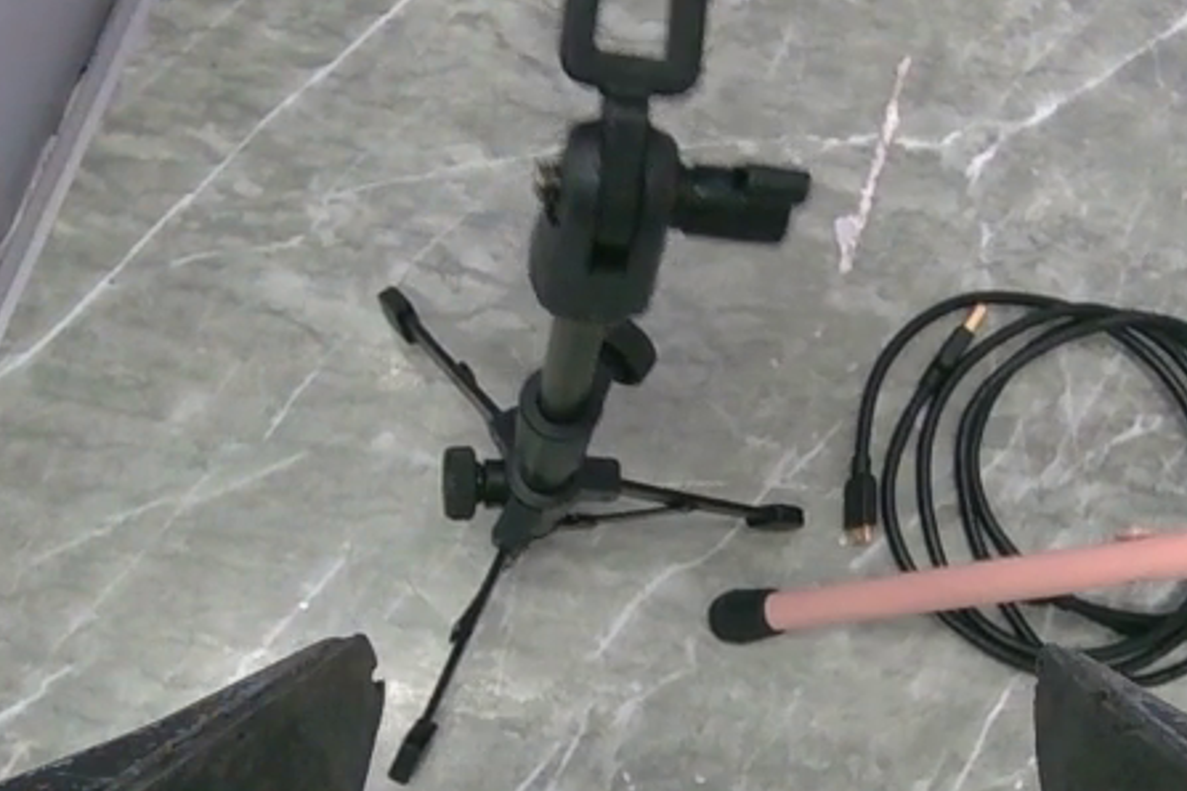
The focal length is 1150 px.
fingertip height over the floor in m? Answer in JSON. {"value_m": 0.27}
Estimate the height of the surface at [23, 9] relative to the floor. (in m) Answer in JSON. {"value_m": 0.03}
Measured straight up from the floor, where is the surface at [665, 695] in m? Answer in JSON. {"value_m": 0.00}
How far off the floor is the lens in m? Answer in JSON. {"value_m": 0.42}
